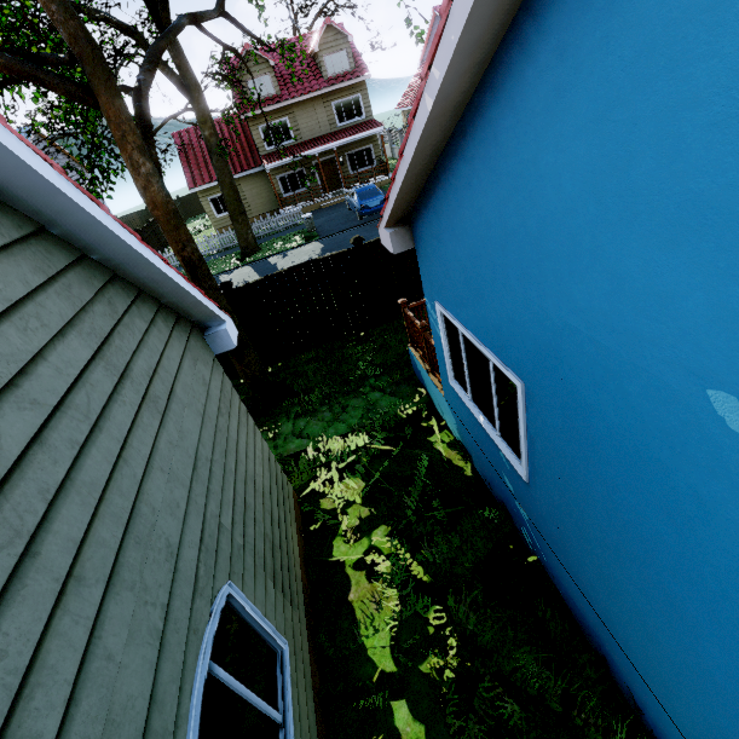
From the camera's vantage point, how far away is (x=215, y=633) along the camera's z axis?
113 inches

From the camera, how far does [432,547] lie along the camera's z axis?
5600 millimetres

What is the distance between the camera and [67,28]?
5.58 meters

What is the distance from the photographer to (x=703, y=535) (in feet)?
6.70

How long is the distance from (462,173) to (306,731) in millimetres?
5190

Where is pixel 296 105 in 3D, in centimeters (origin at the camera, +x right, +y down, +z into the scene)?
(-465, -1688, 2448)

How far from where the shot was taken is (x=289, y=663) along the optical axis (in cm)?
386

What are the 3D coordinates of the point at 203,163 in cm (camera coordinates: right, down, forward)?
(-1128, -1401, 2605)

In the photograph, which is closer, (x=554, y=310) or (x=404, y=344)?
(x=554, y=310)

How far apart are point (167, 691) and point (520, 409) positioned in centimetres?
326

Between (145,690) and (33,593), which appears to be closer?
(33,593)

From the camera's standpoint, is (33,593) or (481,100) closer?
(33,593)

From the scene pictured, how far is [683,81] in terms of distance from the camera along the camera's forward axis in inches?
52.7

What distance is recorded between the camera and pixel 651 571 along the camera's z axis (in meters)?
2.62

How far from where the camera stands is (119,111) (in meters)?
6.08

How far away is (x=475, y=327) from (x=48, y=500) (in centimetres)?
363

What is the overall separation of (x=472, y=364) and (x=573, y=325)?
7.47 feet

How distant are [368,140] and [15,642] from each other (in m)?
30.2

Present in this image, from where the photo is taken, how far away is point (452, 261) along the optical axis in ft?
13.2

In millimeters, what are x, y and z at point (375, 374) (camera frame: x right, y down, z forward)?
(139, 108, 9027)

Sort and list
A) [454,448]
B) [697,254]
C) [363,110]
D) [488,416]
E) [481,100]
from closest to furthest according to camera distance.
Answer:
[697,254] → [481,100] → [488,416] → [454,448] → [363,110]

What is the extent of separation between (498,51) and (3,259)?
299 centimetres

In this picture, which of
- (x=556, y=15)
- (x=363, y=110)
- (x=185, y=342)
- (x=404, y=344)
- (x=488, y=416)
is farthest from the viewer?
(x=363, y=110)
